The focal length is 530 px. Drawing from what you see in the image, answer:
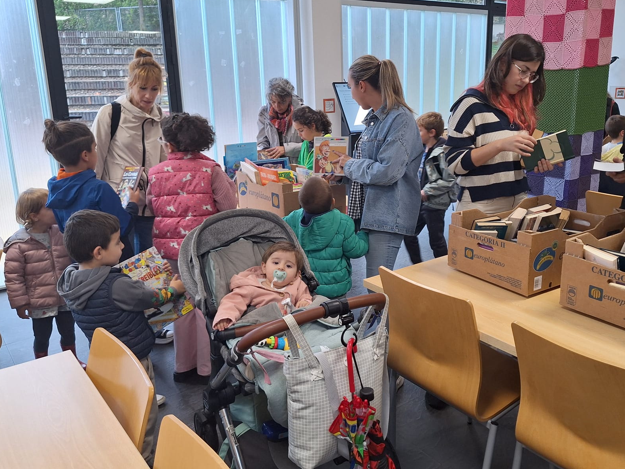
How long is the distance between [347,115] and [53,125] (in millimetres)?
3581

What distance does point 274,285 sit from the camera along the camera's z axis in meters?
2.20

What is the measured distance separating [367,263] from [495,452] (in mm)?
1064

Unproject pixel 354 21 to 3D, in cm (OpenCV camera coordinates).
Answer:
(49, -248, 601)

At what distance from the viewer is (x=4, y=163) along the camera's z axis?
4.38 meters

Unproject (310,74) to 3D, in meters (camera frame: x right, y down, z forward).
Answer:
(-0.02, -1.68, 5.50)

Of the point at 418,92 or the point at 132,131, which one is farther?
the point at 418,92

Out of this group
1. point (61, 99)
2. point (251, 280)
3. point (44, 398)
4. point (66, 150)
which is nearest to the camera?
point (44, 398)

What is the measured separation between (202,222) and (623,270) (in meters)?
1.70

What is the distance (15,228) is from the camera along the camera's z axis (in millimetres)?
4574

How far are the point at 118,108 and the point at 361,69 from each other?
1.44 metres

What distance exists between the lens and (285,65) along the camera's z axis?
18.6 ft

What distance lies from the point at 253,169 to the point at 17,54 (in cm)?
232

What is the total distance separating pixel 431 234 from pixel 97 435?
115 inches

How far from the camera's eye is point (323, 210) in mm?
2535

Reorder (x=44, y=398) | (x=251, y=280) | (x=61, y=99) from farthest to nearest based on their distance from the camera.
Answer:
(x=61, y=99) → (x=251, y=280) → (x=44, y=398)

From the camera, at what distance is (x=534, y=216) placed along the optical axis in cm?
187

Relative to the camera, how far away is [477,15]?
281 inches

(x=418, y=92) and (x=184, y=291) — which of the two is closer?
(x=184, y=291)

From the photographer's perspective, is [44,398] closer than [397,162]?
Yes

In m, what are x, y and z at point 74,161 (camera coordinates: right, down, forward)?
(-1.15, -0.36, 2.64)

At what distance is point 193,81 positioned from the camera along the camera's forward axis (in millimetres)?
5131

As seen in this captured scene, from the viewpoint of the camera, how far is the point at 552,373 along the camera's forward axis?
1353 mm
